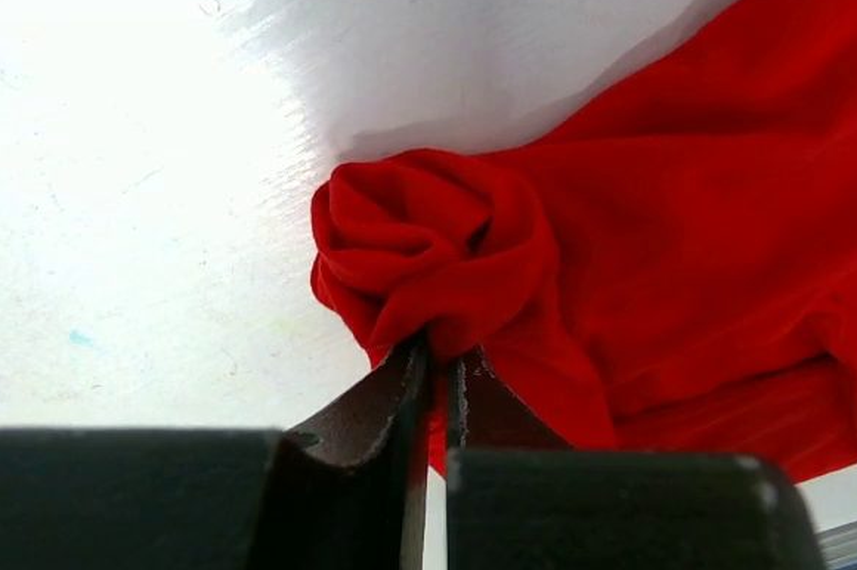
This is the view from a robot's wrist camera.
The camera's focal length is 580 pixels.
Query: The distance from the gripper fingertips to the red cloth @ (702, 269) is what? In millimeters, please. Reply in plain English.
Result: The distance separating the red cloth @ (702, 269) from the fingertips is 70 millimeters.
